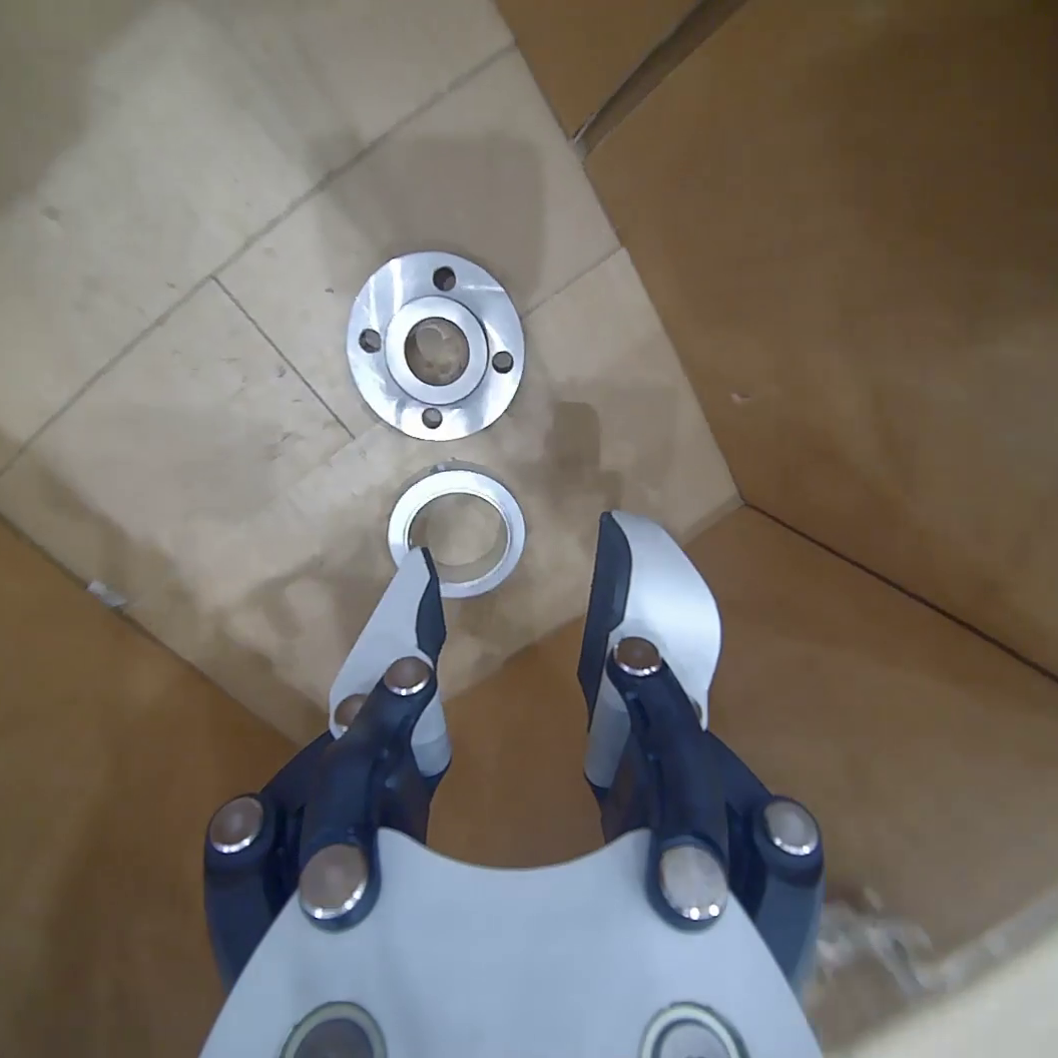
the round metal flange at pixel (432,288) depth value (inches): 6
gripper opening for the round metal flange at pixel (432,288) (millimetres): 57
